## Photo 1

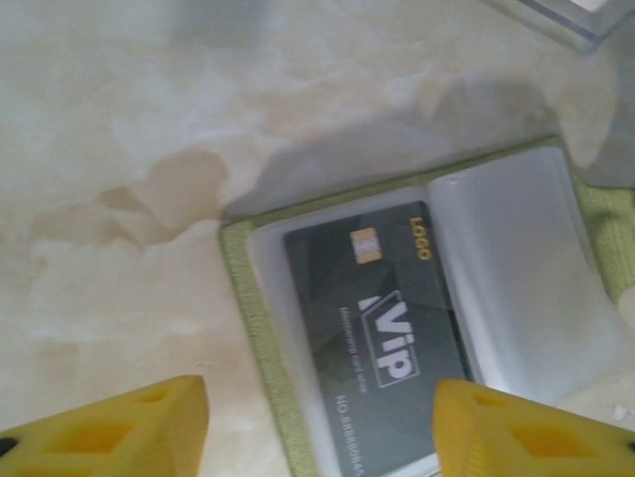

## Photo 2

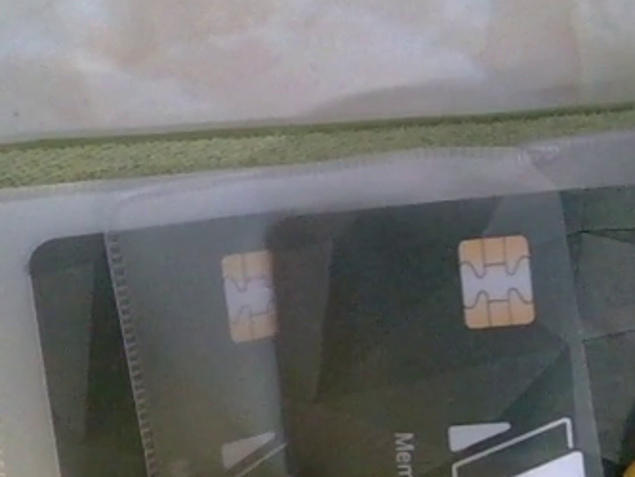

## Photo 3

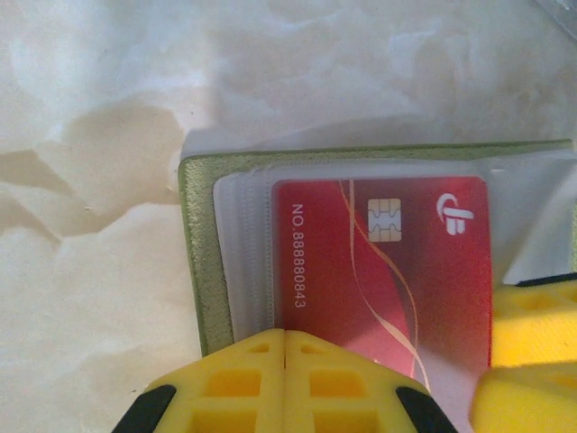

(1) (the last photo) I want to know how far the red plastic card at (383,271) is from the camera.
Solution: I'd estimate 3.5 inches.
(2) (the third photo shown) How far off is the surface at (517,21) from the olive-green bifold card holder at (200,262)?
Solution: Straight line: 5.9 inches.
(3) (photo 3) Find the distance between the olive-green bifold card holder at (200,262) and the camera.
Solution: I'd estimate 3.5 inches.
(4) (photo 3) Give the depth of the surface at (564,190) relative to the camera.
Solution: Maybe 5.1 inches.
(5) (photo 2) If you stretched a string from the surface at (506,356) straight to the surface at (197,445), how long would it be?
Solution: It's about 1.6 inches.
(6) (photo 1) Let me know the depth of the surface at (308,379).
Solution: The depth is 5.3 inches.
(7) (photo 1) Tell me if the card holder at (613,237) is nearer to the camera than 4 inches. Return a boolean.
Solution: False
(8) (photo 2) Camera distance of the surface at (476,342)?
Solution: Estimated at 3.9 inches.
